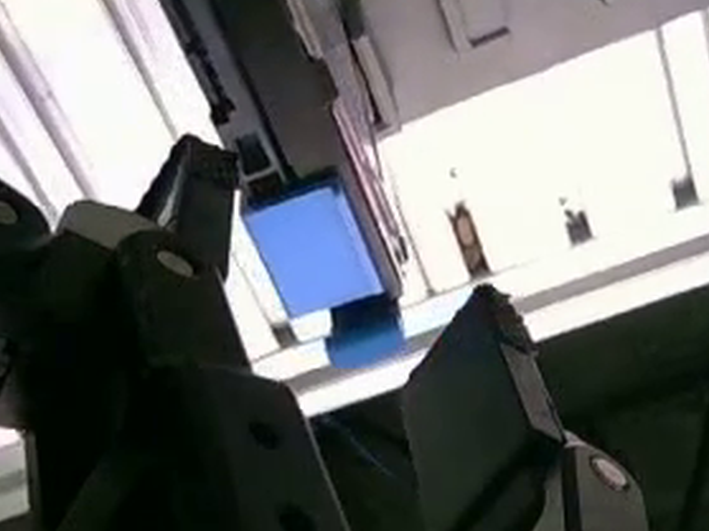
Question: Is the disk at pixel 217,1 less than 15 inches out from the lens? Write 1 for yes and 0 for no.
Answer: 1

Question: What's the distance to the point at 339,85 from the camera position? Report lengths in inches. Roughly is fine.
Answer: Approx. 8 inches

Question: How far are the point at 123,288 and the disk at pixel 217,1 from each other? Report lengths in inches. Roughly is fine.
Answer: Approx. 3 inches

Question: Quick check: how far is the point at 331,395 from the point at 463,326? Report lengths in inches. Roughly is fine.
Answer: Approx. 10 inches

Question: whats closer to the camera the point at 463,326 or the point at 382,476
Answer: The point at 463,326

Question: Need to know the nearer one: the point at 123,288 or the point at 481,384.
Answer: The point at 123,288

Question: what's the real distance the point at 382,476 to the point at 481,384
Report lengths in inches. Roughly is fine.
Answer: Approx. 54 inches

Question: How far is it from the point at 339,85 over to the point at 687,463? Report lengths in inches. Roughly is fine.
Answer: Approx. 57 inches

